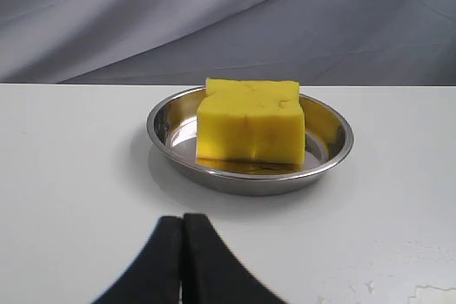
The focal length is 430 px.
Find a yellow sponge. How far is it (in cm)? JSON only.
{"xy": [251, 120], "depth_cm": 45.5}
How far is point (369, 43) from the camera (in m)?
1.069
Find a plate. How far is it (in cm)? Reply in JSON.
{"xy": [173, 120], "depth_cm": 53.8}
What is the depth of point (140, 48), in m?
1.086
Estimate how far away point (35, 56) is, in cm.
109.2
